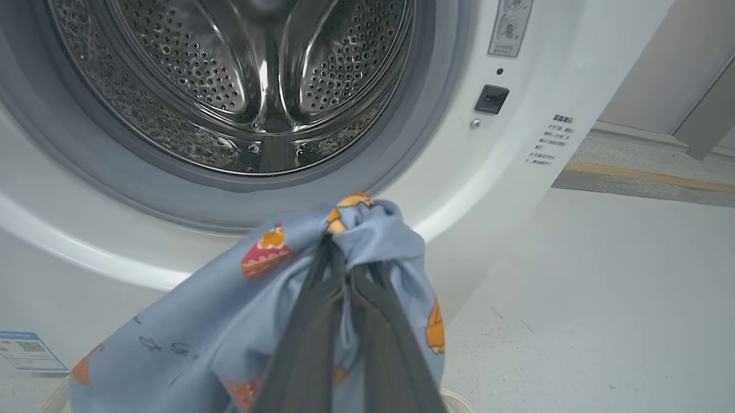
Along the camera's viewing axis, the surface at (568, 142) is 29.8 cm out.
Relative to the camera, the surface at (82, 343) sits at a depth of 36.7 cm.
Relative to the camera, the surface at (689, 307) sits at a depth of 90.6 cm.
The range from the camera to the surface at (357, 238) is 9.9 cm.
